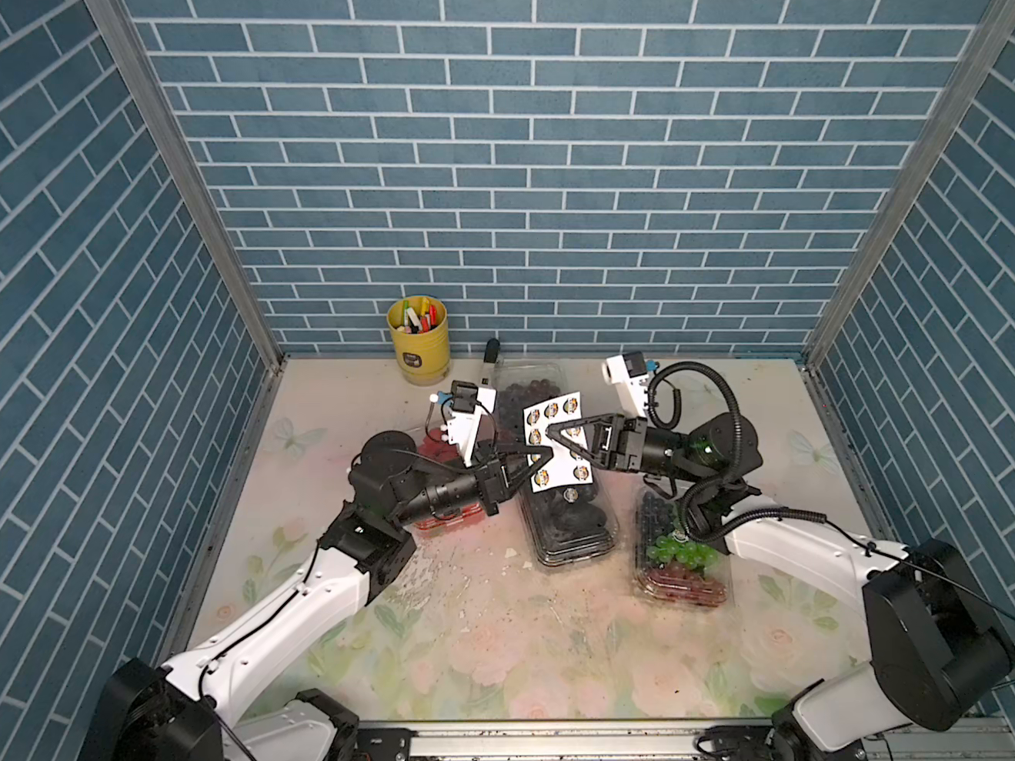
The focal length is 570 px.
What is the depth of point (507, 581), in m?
0.917
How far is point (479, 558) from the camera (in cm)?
94.2
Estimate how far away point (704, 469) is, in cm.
64.1
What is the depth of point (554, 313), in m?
1.188
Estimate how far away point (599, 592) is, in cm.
90.4
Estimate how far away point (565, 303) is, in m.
1.164
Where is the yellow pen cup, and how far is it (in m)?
(419, 324), 1.104 m
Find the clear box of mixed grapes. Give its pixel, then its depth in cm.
(668, 565), 87.7 cm
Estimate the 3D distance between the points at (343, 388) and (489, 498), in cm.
68.0
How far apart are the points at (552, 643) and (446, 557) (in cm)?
22.1
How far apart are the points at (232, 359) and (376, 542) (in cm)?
70.9
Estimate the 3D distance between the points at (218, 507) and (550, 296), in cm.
75.5
